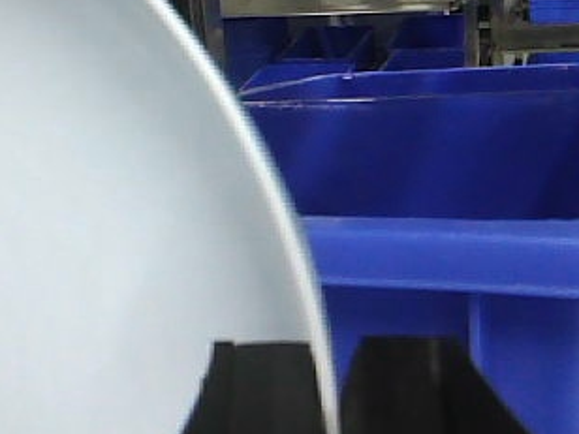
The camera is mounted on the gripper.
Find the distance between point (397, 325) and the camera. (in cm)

about 30.0 cm

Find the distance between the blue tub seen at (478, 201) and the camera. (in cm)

about 76.5 cm

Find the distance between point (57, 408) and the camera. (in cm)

about 16.8 cm

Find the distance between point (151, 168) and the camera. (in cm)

about 15.4 cm

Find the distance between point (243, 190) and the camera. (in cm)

about 14.7 cm

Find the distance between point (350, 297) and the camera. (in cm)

about 29.9 cm

